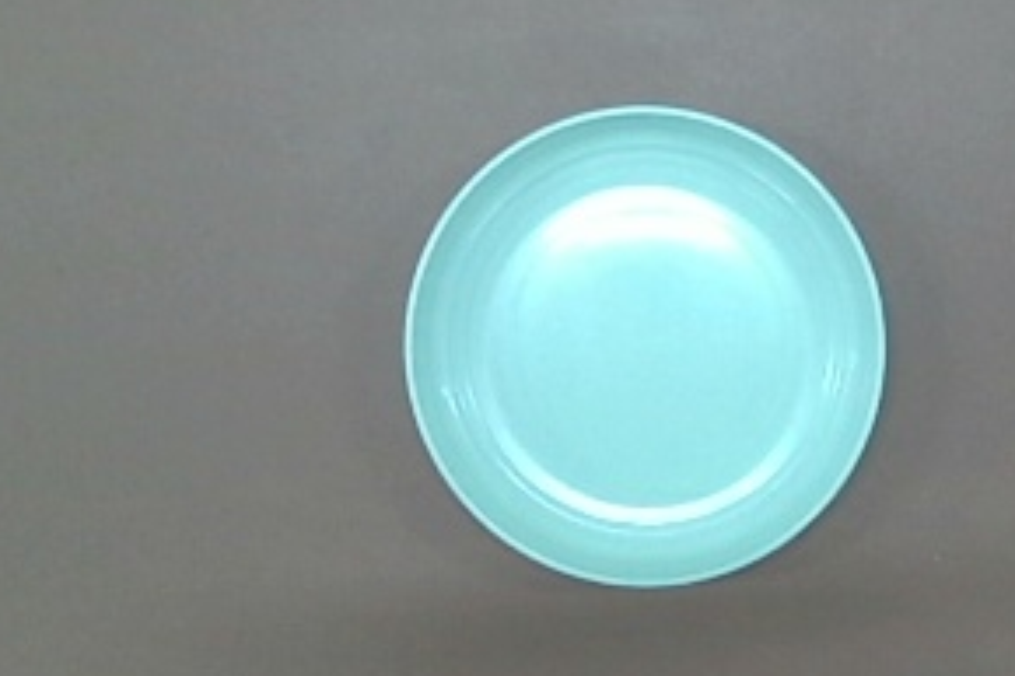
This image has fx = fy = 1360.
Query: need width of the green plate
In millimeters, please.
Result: Approx. 198 mm.
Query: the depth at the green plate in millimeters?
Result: Approx. 576 mm.
